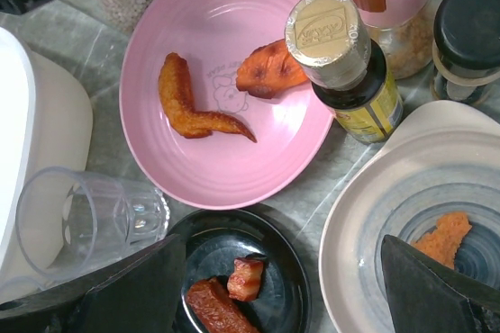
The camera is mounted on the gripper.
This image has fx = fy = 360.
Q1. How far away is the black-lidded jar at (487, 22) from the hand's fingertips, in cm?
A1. approximately 13 cm

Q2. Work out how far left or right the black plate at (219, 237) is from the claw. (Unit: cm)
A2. 6 cm left

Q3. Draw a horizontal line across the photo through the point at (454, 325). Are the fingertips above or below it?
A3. above

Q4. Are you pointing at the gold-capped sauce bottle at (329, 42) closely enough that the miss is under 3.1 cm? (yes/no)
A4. no

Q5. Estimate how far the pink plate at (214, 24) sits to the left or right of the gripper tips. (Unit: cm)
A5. 7 cm left

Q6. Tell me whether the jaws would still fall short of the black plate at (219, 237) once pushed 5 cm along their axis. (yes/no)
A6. yes

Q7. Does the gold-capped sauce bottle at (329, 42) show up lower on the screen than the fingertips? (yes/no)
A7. no

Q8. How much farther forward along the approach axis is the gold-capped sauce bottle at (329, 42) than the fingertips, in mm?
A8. approximately 40 mm

